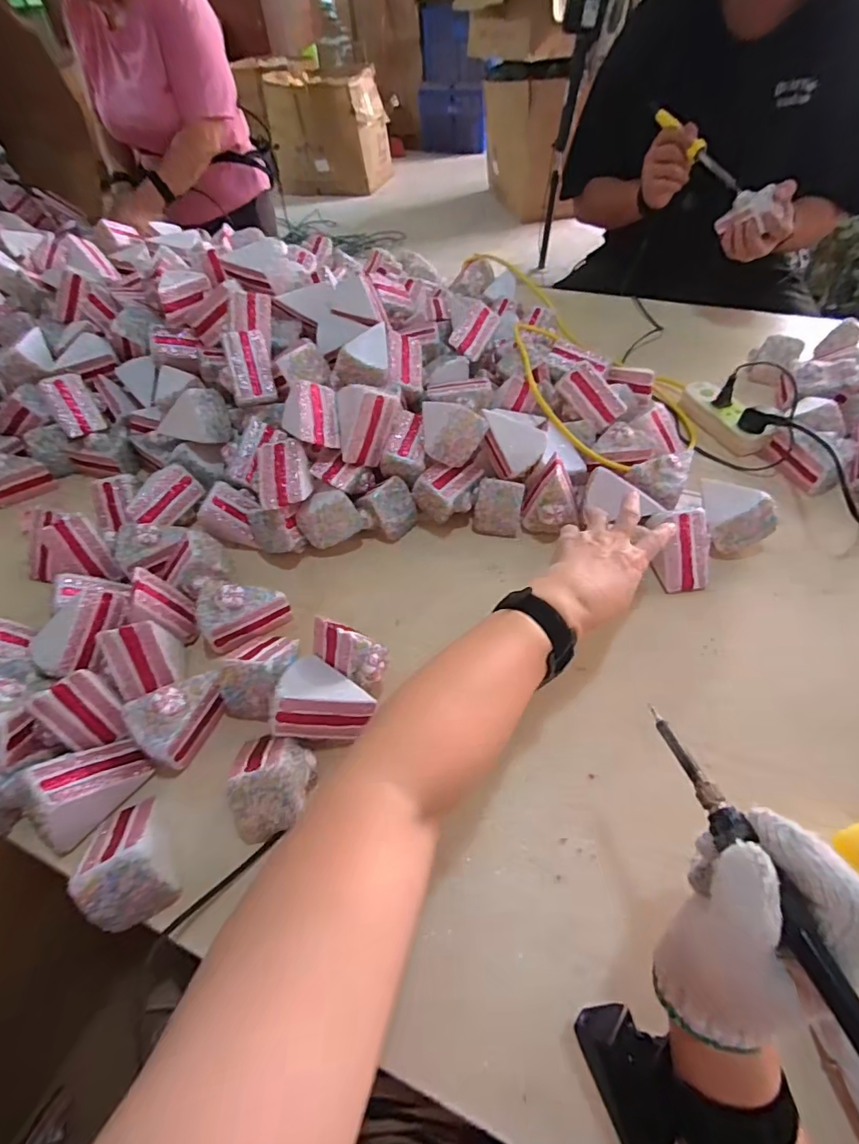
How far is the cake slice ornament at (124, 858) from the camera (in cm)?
39.8
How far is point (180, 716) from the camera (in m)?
0.43
